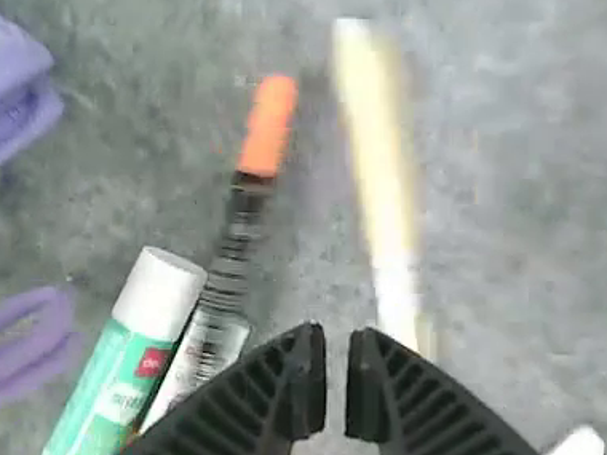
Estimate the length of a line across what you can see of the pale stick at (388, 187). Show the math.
Actual size ≈ 1.8 cm
Edges: (356, 192), (415, 183)
Size in the image = √((415 - 356)² + (192 - 183)²) = 60 px
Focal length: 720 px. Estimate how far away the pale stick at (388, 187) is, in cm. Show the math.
Distance from the camera = focal length · actual size / size in the image = 720 · 1.8 / 60 = 21.6 cm
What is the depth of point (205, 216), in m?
0.22
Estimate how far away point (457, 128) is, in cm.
22.1
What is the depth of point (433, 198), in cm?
22.2
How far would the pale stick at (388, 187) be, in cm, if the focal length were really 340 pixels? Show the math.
Distance from the camera = focal length · actual size / size in the image = 340 · 1.8 / 60 = 10.2 cm
